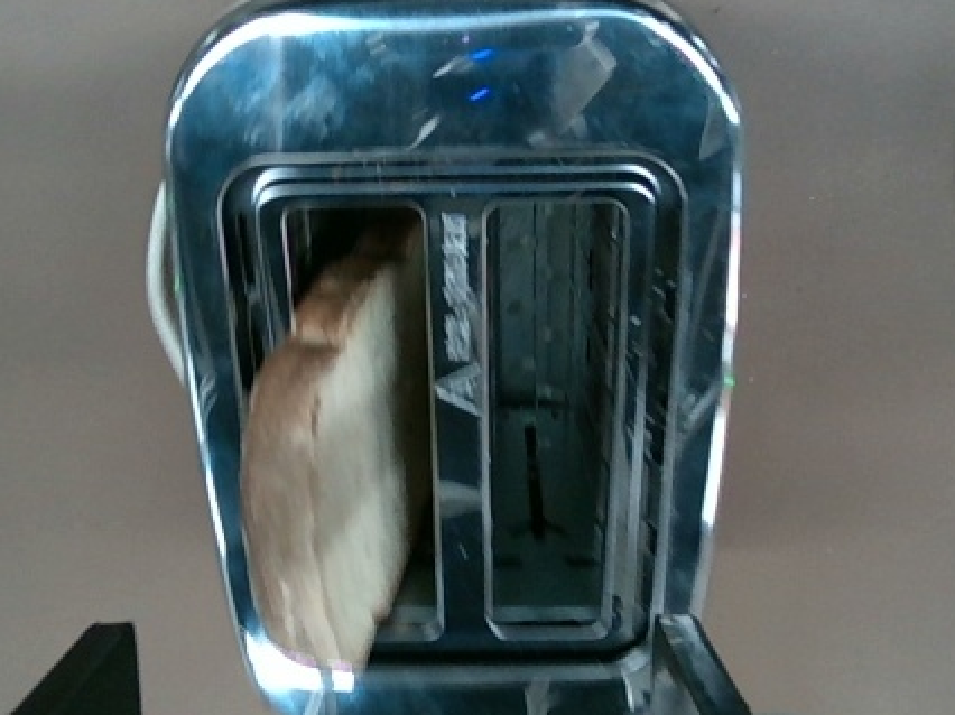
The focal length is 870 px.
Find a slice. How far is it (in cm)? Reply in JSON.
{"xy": [335, 471], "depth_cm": 21.7}
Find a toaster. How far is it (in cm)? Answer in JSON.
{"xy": [453, 97], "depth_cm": 20.9}
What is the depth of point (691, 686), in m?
0.12
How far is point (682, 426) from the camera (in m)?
0.24
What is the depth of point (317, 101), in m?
0.21
